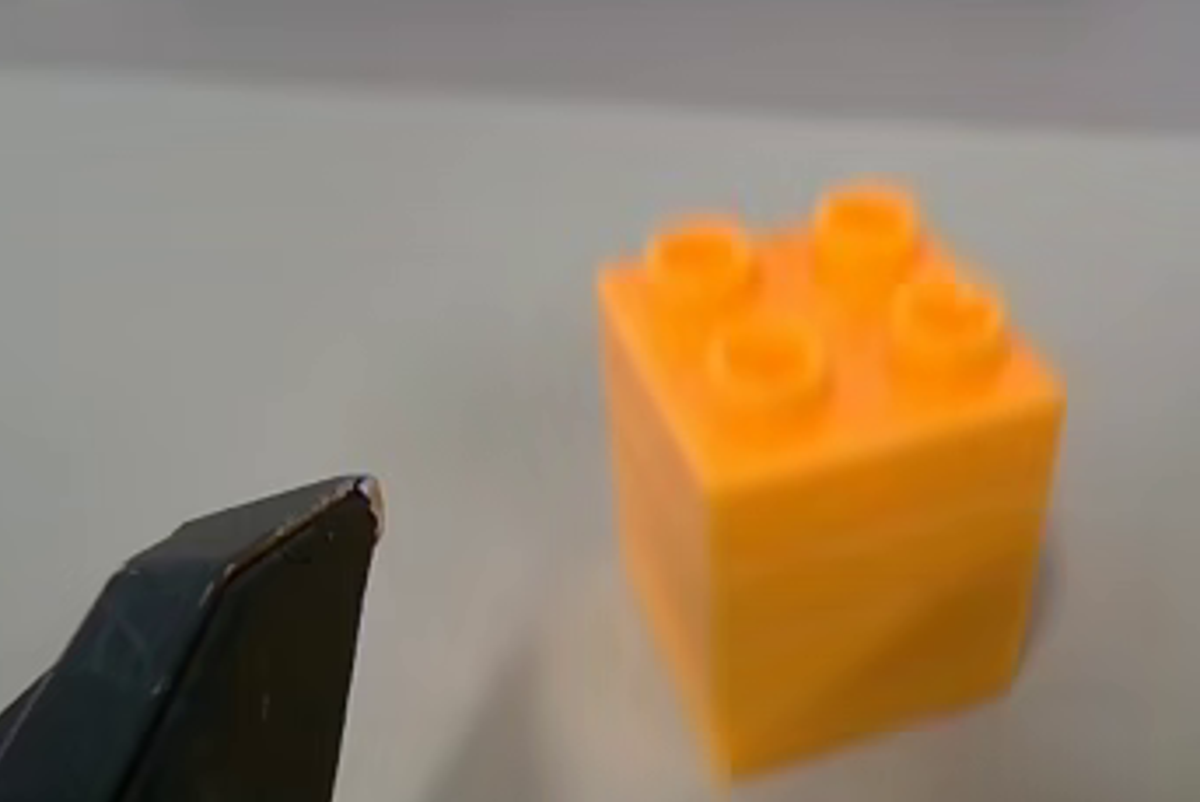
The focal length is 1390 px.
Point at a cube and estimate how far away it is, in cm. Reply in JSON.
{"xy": [830, 474], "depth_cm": 10.8}
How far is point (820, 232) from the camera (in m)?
0.123
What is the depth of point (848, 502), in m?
0.110
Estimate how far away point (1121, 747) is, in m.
0.126
